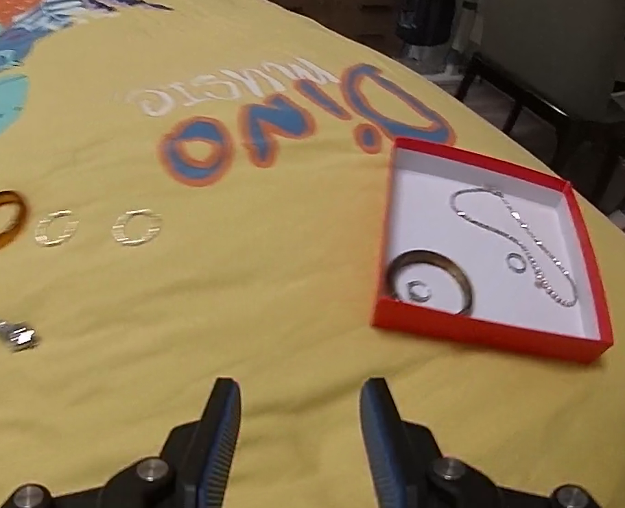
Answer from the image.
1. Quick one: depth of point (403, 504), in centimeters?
6.9
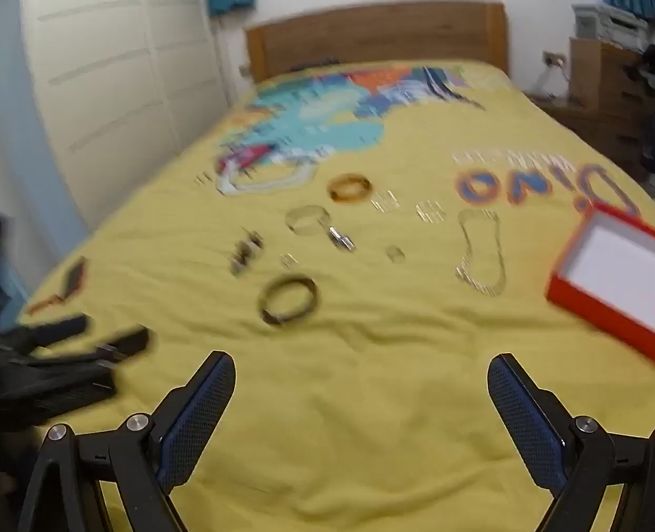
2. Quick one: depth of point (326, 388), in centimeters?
28.6
